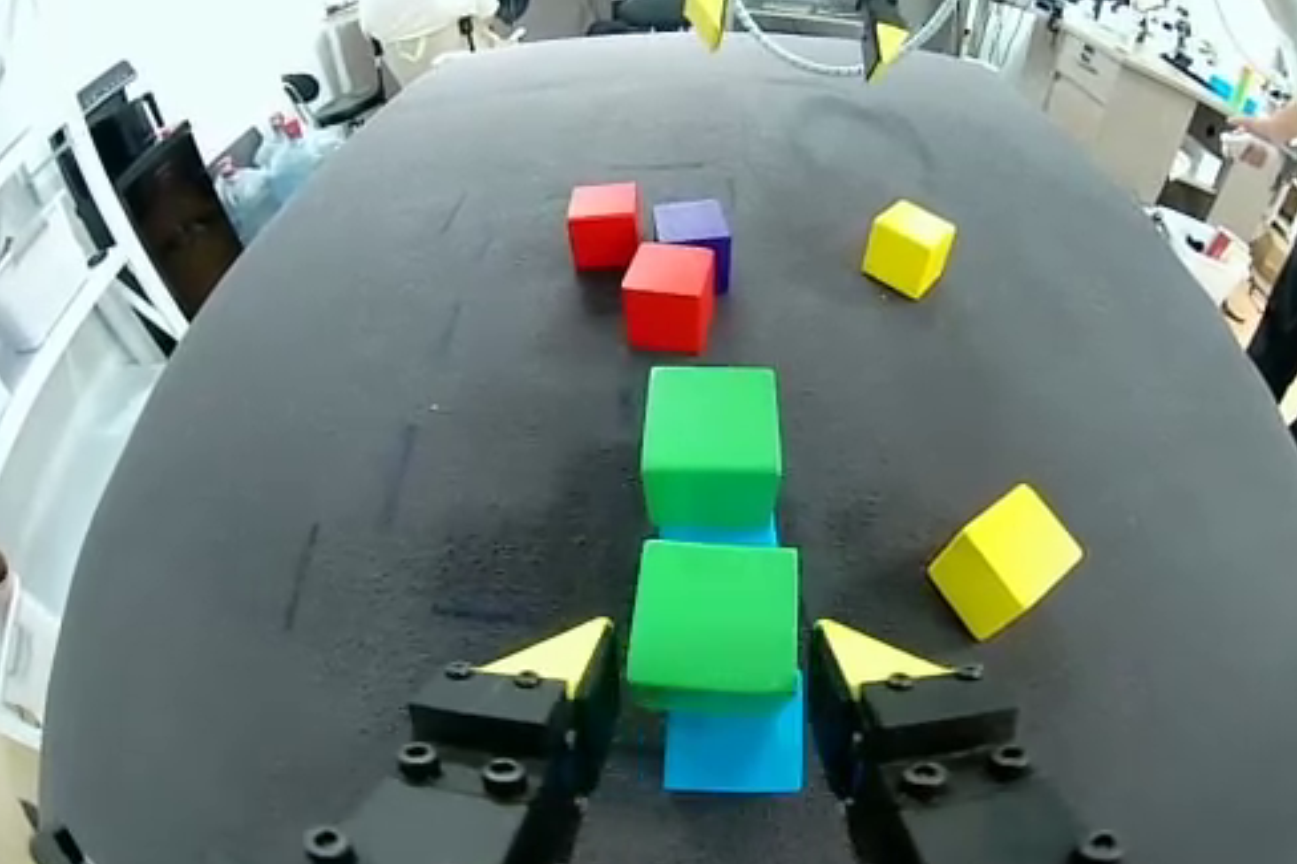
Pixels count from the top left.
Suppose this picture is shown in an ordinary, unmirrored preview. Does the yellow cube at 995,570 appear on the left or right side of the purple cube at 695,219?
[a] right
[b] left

a

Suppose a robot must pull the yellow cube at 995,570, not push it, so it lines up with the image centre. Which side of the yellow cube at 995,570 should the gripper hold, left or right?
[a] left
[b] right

a

